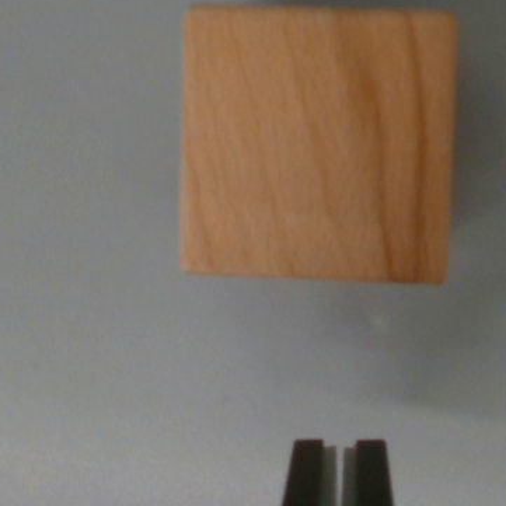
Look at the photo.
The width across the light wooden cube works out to 1.7 inches.
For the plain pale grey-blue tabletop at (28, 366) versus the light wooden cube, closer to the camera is the light wooden cube.
